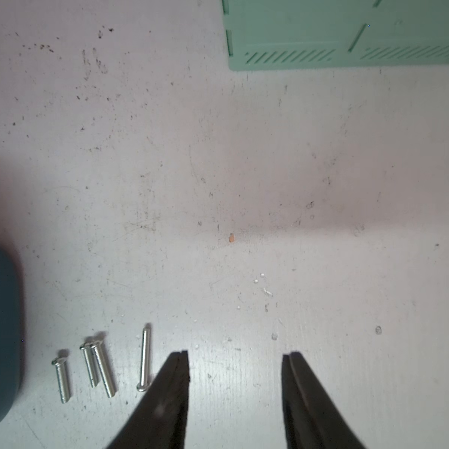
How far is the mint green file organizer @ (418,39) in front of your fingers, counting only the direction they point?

Approximately 130 mm

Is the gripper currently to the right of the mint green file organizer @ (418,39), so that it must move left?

No

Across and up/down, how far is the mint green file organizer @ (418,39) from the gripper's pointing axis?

Right: 112 mm, then up: 115 mm

